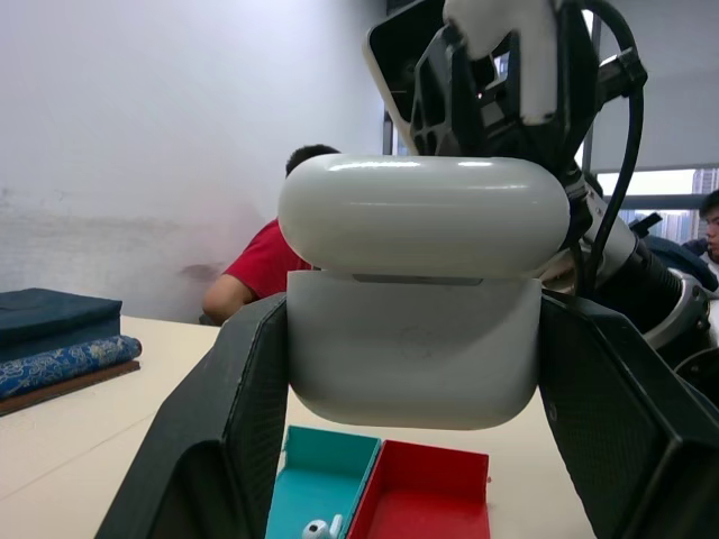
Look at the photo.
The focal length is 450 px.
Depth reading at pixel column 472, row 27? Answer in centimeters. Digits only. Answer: 11.3
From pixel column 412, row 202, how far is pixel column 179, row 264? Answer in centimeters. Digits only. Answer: 107.5
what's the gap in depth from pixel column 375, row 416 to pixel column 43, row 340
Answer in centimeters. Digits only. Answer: 48.8
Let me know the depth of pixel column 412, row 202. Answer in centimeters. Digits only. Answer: 7.5
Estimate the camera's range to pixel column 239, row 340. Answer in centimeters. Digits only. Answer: 7.5
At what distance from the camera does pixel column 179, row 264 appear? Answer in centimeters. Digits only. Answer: 105.7
